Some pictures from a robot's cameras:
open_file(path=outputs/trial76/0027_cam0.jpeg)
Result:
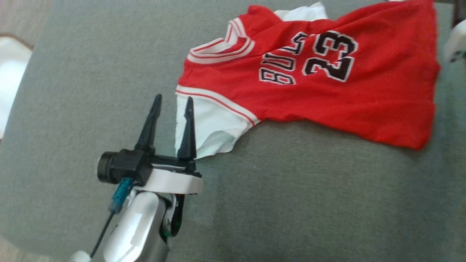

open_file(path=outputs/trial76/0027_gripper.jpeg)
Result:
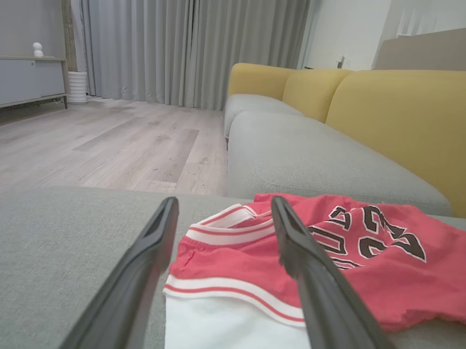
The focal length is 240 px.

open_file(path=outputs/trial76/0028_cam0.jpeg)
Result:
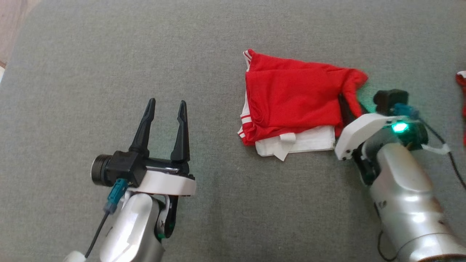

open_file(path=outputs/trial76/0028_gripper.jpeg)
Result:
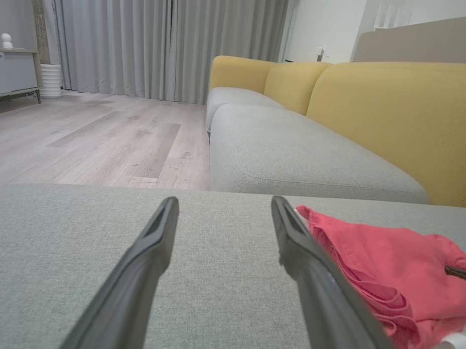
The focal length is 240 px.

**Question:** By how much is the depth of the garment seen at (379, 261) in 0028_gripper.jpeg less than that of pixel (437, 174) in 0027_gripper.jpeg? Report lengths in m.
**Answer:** 0.52 m

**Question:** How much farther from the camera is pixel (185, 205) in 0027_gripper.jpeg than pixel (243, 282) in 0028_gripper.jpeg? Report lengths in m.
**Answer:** 0.15 m

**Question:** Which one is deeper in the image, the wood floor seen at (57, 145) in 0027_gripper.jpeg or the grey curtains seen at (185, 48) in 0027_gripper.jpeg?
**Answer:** The grey curtains

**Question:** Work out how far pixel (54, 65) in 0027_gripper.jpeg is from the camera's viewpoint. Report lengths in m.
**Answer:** 2.18 m

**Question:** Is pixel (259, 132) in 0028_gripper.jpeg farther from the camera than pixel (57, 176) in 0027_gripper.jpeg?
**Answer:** No

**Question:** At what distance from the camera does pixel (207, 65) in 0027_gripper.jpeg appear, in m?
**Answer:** 3.38 m

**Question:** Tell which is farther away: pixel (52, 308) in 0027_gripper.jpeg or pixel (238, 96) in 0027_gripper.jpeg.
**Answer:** Pixel (238, 96) in 0027_gripper.jpeg

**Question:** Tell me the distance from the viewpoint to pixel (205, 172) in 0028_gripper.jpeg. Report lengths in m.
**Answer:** 1.35 m

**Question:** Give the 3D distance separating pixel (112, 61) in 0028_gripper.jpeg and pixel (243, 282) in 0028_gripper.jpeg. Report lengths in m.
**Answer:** 3.78 m

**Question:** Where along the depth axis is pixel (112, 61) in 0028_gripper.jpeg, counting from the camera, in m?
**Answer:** 3.18 m

